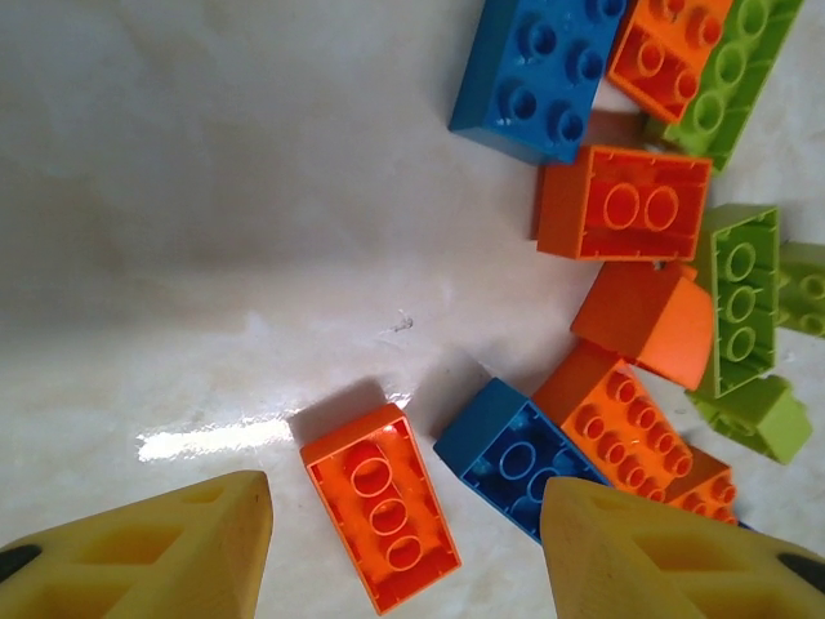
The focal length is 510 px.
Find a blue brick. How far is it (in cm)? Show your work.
Position in the image: (536, 63)
Opposite edges: (473, 47), (596, 87)
Size in pixels = √((596 − 473)² + (87 − 47)²) = 129 px
Physical size ≈ 3.5 cm
Depth = focal length × physical size ÷ size in pixels = 510 × 3.5 ÷ 129 = 13.8 cm
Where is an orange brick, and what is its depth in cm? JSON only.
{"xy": [594, 399], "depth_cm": 16.7}
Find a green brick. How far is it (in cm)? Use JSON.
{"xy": [761, 415], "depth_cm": 18.5}
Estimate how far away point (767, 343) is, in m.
0.188
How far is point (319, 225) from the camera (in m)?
0.138
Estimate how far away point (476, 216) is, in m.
0.155
